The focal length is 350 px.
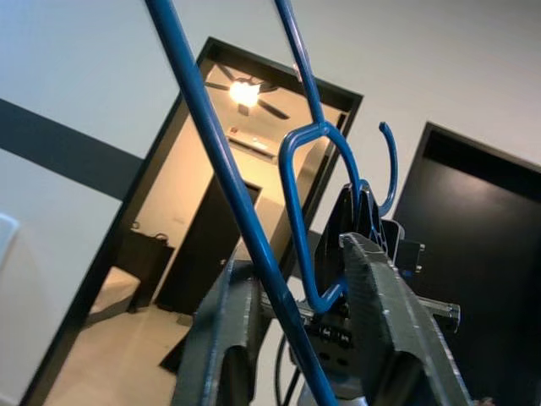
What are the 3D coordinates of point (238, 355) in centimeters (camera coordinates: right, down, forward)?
(-0.6, 3.1, 6.7)

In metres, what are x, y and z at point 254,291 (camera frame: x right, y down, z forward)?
(-0.004, 0.021, 0.077)

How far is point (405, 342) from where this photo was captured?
67 millimetres

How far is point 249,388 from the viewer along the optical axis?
71 millimetres

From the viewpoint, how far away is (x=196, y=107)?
0.07 m

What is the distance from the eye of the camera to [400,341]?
6.7 cm

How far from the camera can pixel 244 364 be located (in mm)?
68

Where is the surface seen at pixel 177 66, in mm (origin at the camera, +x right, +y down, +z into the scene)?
(-17, -24, 63)

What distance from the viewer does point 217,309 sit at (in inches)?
2.87

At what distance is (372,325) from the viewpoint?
0.252 feet

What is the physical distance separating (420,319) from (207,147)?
0.06 m

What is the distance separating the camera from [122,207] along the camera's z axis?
3.708ft

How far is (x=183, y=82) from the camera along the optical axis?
65 millimetres

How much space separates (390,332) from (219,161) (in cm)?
4.9
